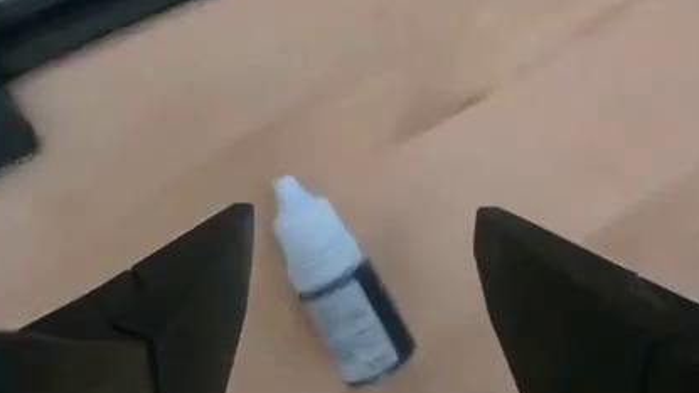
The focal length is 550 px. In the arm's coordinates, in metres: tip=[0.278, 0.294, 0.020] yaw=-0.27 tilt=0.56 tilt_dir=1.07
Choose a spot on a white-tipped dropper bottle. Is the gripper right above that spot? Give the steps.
White-tipped dropper bottle: at (337, 280)
Spot straight below the gripper: (350, 225)
Offset right in the image ~ -0.006 m
Offset up in the image ~ -0.012 m
Image right, in the arm's axes = (cos(yaw), sin(yaw)) = (cos(-0.27), sin(-0.27)) = (0.964, -0.267)
Image up, in the arm's axes = (-sin(yaw), cos(yaw)) = (0.267, 0.964)
Move = offset right * image right + offset up * image up = -0.006 * (0.964, -0.267) + (-0.012) * (0.267, 0.964) = (-0.009, -0.010) m
New position = tip + move = (0.278, 0.294) + (-0.009, -0.010) = (0.269, 0.284) m
Distance to move = sqrt((-0.009)**2 + (-0.010)**2) = 0.013 m
Lined up (within 0.02 m)? 0.013 < 0.02, so yes
